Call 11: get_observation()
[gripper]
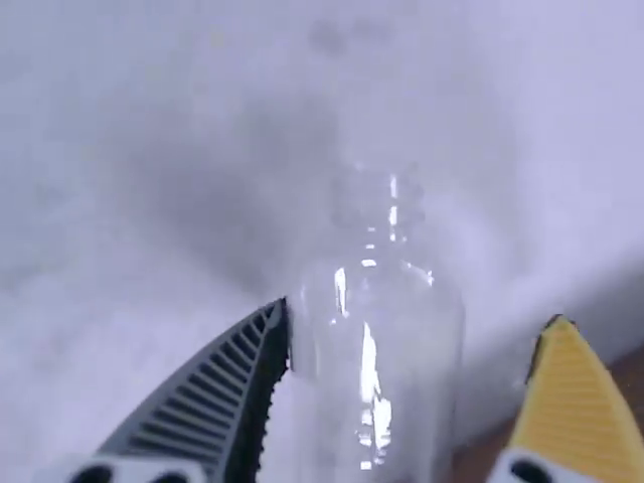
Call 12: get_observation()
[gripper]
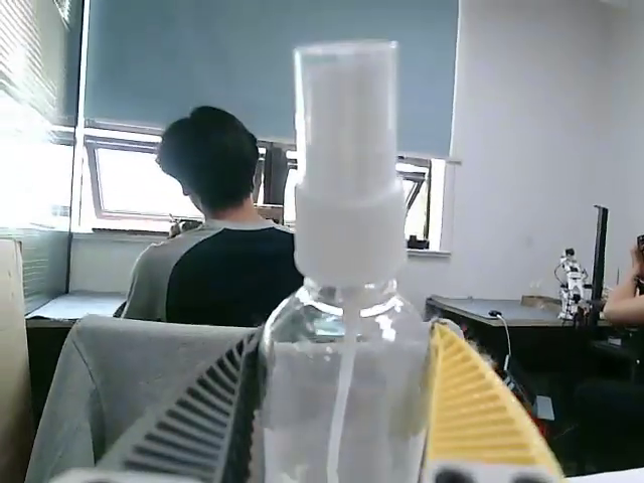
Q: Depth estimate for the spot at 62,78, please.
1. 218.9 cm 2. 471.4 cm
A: 1
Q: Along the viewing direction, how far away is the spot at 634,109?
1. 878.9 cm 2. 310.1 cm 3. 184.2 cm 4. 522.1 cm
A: 2
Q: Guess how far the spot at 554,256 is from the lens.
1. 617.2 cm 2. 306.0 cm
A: 2
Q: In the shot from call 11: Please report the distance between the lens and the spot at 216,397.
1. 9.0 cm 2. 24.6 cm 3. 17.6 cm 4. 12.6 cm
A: 1
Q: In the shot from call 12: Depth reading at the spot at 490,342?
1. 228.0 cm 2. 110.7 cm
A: 1
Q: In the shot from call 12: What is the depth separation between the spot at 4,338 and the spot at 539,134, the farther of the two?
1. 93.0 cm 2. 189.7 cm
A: 2
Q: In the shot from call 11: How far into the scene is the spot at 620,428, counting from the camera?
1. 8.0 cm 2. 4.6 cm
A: 1
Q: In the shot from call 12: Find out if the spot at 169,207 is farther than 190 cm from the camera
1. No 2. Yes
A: 2
